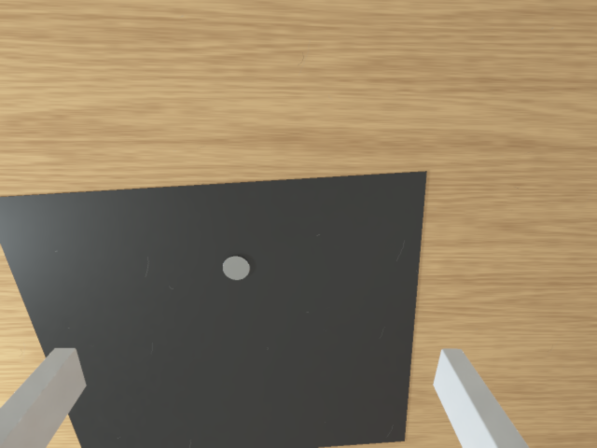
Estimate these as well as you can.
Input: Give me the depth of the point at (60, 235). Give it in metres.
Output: 0.227 metres
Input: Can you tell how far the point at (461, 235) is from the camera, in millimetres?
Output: 239 millimetres
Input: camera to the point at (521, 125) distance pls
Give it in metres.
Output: 0.214 metres
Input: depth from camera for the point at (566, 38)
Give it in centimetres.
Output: 19.7 centimetres
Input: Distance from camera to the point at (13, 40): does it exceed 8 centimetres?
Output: yes
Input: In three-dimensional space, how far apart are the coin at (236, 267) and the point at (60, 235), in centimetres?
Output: 11.4 centimetres
